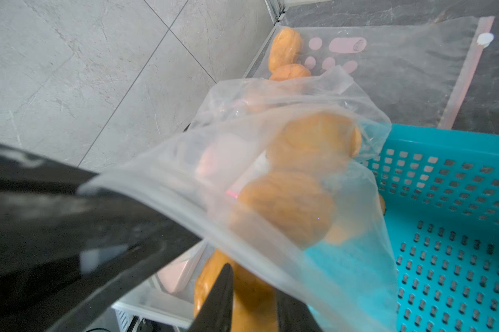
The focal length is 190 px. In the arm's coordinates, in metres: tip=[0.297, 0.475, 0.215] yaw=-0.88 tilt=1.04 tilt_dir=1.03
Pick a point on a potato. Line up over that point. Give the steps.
Potato: pixel (253, 306)
Spot straight below the gripper: (257, 272)
Offset right in the picture ≈ 0.003 m
Offset up in the picture ≈ -0.012 m
Picture right, in the arm's axes = (cos(yaw), sin(yaw)) = (cos(-0.88), sin(-0.88)) = (0.637, -0.771)
Picture up, in the arm's axes = (-sin(yaw), cos(yaw)) = (0.771, 0.637)
Move = offset right · picture right + offset up · picture up = 0.003 · (0.637, -0.771) + (-0.012) · (0.771, 0.637) = (-0.007, -0.010) m
New position = tip + move = (0.297, 0.475) + (-0.007, -0.010) = (0.290, 0.465) m
Distance to move = √((-0.007)² + (-0.010)²) = 0.012 m
Lined up before the move (within 0.02 m)? 0.012 < 0.02, so yes
